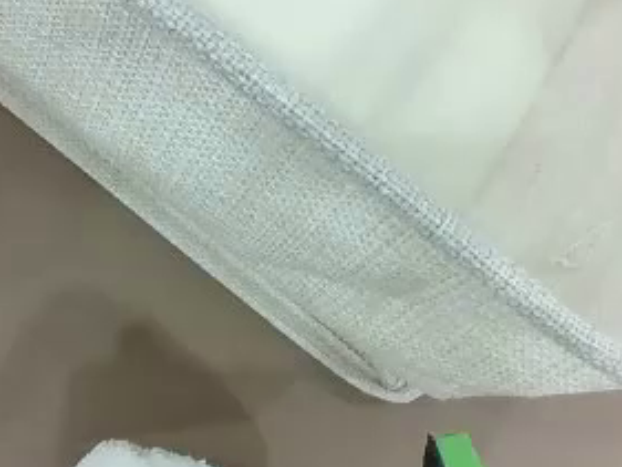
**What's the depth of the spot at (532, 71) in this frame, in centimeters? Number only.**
29.3

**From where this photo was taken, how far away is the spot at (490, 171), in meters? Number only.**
0.281

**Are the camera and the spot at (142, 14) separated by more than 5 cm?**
yes

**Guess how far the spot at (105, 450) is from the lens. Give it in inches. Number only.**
7.0

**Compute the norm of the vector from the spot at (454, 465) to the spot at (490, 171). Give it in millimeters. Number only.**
168

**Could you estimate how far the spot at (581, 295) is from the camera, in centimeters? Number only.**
18.9

